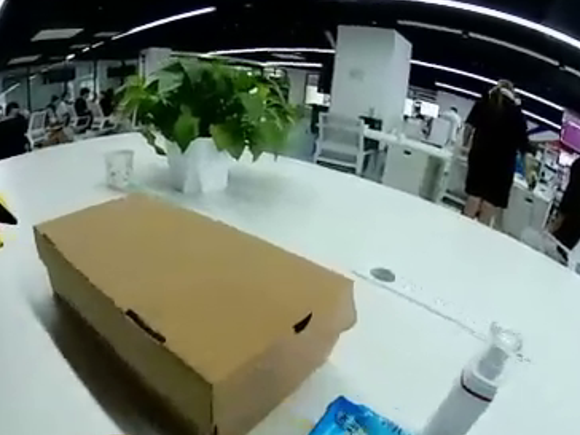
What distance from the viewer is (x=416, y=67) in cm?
595.3

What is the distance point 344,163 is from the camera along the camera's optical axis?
10.922 feet

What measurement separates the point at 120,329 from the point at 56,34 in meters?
6.463

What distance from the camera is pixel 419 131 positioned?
192.53 inches

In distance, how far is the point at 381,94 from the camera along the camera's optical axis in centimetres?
519.5

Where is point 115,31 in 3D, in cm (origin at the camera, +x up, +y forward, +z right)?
(363.9, 494.5, -292.7)

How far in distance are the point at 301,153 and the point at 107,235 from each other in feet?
13.766

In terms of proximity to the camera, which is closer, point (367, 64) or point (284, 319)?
point (284, 319)

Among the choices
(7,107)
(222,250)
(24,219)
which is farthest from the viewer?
(7,107)

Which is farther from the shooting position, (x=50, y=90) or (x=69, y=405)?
(x=50, y=90)

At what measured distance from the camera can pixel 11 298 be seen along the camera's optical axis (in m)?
0.296

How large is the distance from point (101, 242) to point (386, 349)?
30.2cm

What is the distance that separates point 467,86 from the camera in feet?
18.489

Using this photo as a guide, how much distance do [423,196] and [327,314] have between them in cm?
309.9

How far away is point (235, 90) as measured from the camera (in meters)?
0.648

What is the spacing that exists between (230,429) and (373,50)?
590.5 cm

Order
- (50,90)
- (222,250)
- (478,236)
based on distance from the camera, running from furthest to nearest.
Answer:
(50,90), (478,236), (222,250)

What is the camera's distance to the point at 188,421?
0.181 m

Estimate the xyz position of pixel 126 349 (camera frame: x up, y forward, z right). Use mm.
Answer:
(-91, 202, -113)

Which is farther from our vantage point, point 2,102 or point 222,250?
point 2,102

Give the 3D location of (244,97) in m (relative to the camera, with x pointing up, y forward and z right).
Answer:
(0.238, 0.633, -0.080)

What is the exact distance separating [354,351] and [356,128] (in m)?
3.161

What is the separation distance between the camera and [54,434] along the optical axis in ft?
0.537
